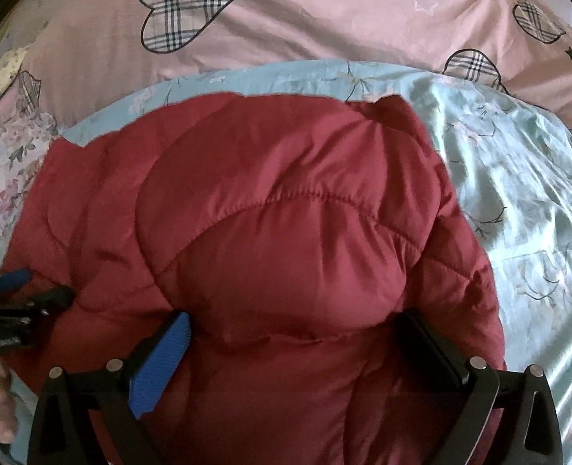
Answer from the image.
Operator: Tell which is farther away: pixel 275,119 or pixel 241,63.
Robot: Pixel 241,63.
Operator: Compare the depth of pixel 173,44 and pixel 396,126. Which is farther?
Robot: Pixel 173,44.
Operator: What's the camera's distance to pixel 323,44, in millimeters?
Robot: Approx. 348 mm.
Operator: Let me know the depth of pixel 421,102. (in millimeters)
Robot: Approx. 303 mm.
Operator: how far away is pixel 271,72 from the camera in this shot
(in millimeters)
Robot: Approx. 370 mm.
